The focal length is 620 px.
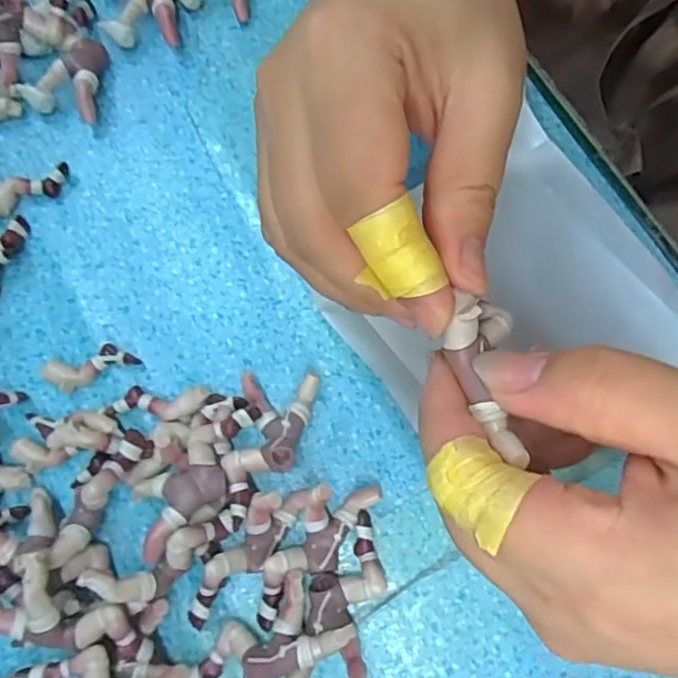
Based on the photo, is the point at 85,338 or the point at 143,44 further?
the point at 143,44

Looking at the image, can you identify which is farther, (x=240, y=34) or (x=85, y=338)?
(x=240, y=34)

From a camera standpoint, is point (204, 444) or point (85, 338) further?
point (85, 338)

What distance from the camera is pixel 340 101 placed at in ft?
0.472

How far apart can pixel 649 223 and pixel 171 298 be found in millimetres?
194

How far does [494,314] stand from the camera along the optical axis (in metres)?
0.170

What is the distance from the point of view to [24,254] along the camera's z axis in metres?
0.251

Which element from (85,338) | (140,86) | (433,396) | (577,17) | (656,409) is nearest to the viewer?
(656,409)

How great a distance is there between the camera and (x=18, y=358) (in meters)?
0.241

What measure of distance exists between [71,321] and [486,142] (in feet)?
0.564

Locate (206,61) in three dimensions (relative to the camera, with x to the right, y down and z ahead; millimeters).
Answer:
(-58, -121, 269)

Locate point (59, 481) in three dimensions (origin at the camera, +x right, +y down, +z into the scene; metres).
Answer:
(-0.104, 0.053, 0.230)

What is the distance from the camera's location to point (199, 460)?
21.2 cm

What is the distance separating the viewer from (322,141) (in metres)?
0.148

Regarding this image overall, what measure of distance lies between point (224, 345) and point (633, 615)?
0.166 m

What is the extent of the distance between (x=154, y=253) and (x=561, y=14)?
40.8cm

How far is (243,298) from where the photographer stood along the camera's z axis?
0.804 feet

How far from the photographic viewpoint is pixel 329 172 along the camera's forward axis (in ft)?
0.489

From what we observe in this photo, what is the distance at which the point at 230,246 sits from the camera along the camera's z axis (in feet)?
0.821

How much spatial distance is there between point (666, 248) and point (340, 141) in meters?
0.166

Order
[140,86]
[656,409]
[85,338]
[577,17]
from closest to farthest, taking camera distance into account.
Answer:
1. [656,409]
2. [85,338]
3. [140,86]
4. [577,17]

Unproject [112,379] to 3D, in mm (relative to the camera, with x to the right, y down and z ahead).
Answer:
(-87, 16, 237)

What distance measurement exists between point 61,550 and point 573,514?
6.46 inches
